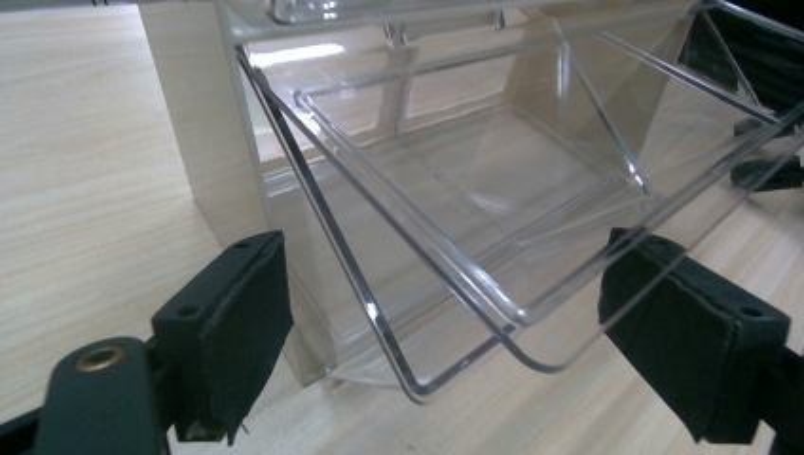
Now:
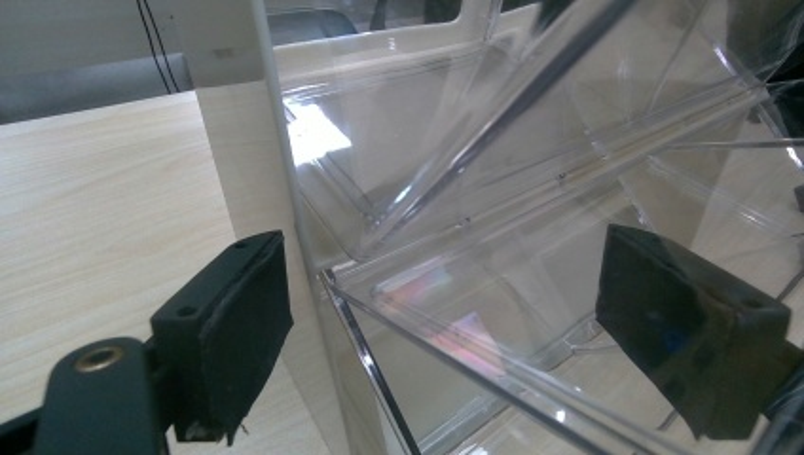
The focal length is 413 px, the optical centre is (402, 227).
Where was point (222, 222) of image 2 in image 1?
[162, 127]
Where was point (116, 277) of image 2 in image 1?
[37, 172]
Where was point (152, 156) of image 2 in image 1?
[82, 62]
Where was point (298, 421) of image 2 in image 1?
hidden
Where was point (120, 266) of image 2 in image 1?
[42, 161]
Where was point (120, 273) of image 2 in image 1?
[42, 168]
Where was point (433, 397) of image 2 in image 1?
[381, 286]
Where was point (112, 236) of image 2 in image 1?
[33, 133]
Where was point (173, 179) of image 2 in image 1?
[106, 84]
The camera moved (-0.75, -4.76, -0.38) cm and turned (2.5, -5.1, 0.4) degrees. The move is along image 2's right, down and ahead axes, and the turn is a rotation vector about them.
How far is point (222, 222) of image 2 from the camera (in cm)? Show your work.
In image 1: (162, 127)
Lens distortion: small
Without the rotation = (162, 127) rotated by (-2.5, 5.1, -0.4) degrees = (210, 151)
Parallax in y = 151 - 222 = -71 px
Pixels from centre = 151 - 227 = -76 px
Depth = (focal length × move down - pixels from centre × move ahead) / parallax = (413 × (-4.76) - (-76) × (-0.38)) / (-71) = (-1965.88 - 28.88) / (-71) = -1994.76 / (-71) = 28.1 cm
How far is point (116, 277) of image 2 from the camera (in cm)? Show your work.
In image 1: (37, 172)
Lens distortion: small
Without the rotation = (37, 172) rotated by (-2.5, 5.1, -0.4) degrees = (99, 196)
Parallax in y = 196 - 277 = -81 px
Pixels from centre = 196 - 227 = -31 px
Depth = (focal length × move down - pixels from centre × move ahead) / parallax = (413 × (-4.76) - (-31) × (-0.38)) / (-81) = (-1965.88 - 11.78) / (-81) = -1977.66 / (-81) = 24.4 cm
